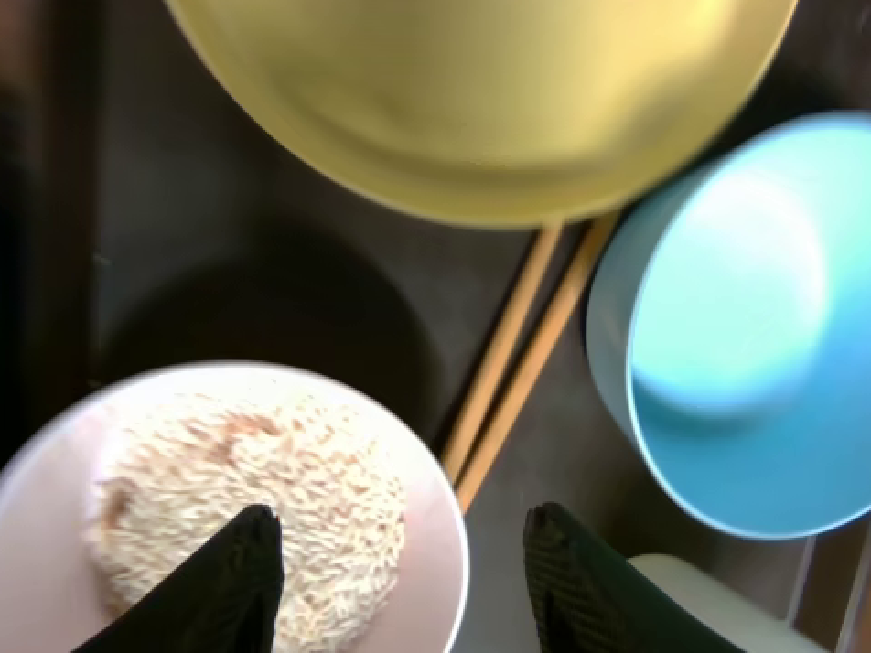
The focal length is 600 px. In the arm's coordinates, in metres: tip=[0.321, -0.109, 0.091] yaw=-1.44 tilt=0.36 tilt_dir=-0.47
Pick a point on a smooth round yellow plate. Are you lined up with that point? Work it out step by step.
Smooth round yellow plate: at (496, 110)
Spot straight below the gripper: (335, 393)
Error right in the picture ≈ 0.049 m
Error up in the picture ≈ 0.084 m
Picture right, in the arm's axes = (cos(yaw), sin(yaw)) = (cos(-1.44), sin(-1.44)) = (0.130, -0.991)
Picture up, in the arm's axes = (-sin(yaw), cos(yaw)) = (0.991, 0.130)
Move = error right · picture right + error up · picture up = 0.049 · (0.130, -0.991) + 0.084 · (0.991, 0.130) = (0.090, -0.038) m
Goal = tip + move = (0.321, -0.109) + (0.090, -0.038) = (0.411, -0.147) m
Distance to move = √(0.090² + (-0.038)²) = 0.098 m
Lined up (within 0.02 m)? 0.098 ≥ 0.02, so no
